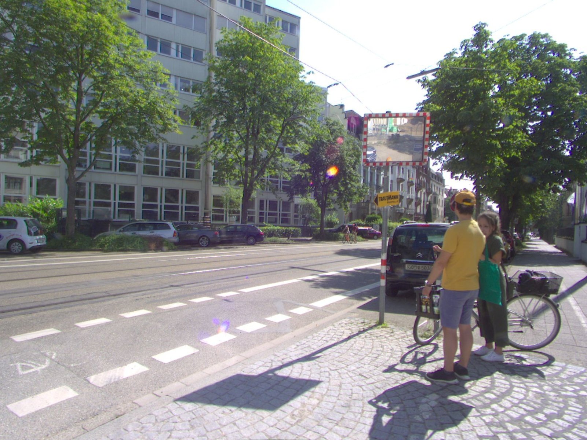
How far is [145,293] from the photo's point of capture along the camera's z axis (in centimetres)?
722

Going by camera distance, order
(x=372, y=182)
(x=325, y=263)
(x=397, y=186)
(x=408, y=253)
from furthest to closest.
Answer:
1. (x=397, y=186)
2. (x=372, y=182)
3. (x=325, y=263)
4. (x=408, y=253)

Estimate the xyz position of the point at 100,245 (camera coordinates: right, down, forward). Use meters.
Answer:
(-9.16, 1.15, 16.61)

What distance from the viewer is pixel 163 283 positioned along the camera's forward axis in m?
8.40

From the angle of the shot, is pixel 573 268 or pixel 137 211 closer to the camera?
pixel 573 268

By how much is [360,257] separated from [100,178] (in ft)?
71.8

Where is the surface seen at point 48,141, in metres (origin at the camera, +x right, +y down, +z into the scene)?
(-11.92, -3.69, 17.05)

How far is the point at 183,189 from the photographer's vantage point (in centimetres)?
3166

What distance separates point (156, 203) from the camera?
30.5 metres

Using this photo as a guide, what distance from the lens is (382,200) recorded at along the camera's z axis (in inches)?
2819

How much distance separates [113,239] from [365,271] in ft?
39.1

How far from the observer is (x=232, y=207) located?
3513 centimetres

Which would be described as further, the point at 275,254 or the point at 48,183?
the point at 48,183

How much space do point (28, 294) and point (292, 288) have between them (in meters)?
5.32

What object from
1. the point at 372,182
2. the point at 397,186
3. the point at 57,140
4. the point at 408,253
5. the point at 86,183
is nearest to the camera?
the point at 408,253

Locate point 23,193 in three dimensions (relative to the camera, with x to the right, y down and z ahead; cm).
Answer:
(-2213, -211, 2853)

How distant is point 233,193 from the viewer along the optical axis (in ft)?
113

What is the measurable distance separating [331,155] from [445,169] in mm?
21299

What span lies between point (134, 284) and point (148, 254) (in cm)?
846

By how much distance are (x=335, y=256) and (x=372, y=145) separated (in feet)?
44.5

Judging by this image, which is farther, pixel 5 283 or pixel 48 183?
pixel 48 183

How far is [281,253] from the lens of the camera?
18698mm

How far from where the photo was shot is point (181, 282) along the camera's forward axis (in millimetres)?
8829
